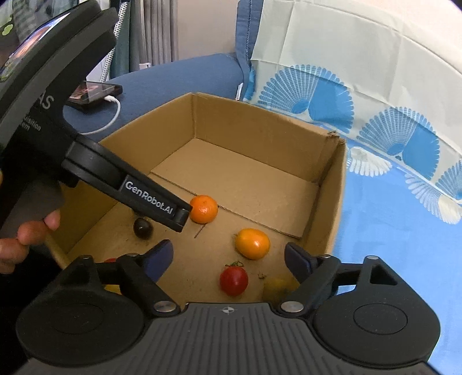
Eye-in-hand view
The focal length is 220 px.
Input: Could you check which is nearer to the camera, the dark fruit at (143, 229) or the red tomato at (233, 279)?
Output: The red tomato
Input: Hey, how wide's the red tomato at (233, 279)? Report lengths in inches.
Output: Around 1.1 inches
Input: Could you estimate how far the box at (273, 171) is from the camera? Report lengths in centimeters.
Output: Around 36.9 centimeters
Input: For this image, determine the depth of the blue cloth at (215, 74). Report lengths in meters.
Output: Around 0.466 meters
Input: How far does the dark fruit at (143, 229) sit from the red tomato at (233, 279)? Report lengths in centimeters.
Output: Around 12.3 centimeters
